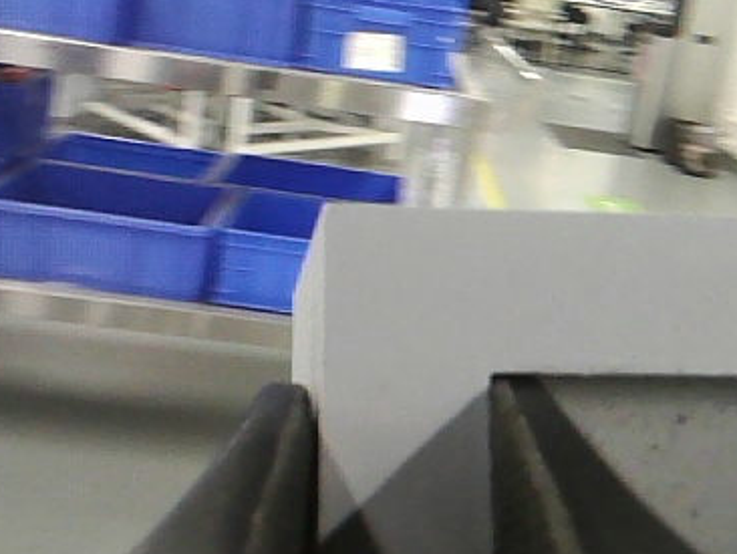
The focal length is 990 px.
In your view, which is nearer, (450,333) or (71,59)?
(450,333)

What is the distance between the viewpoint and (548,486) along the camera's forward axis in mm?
93

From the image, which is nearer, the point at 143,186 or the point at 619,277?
the point at 619,277

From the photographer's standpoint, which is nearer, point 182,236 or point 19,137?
point 182,236

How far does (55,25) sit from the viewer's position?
185.4cm

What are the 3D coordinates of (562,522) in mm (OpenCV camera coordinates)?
(17, 21, 88)

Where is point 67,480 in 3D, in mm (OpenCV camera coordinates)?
(-603, 406, 2072)

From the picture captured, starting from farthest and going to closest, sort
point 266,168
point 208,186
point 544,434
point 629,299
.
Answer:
point 266,168, point 208,186, point 629,299, point 544,434

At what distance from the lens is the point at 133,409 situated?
2.371 metres

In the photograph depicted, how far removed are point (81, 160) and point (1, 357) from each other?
1.725 feet

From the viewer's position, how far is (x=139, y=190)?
2269 millimetres

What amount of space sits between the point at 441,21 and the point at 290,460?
6.242ft

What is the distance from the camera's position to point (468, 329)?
11.9cm

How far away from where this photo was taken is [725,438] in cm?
13.5

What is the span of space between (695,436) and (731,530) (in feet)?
0.048

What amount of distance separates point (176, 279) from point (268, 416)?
1.922 meters

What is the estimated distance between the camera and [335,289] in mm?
118

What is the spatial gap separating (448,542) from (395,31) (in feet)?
6.191

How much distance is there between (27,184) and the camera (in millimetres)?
2213

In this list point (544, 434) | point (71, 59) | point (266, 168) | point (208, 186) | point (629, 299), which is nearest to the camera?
point (544, 434)

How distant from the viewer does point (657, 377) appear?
13.4 centimetres

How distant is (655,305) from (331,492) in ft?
0.164

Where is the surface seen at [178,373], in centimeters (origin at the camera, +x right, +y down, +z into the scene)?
(-48.3, 24.4, 258.3)
